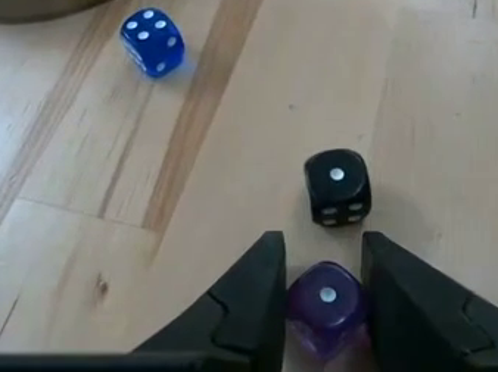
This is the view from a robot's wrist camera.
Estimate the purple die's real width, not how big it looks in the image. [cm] Side to side, the width of the purple die is about 1.5 centimeters.
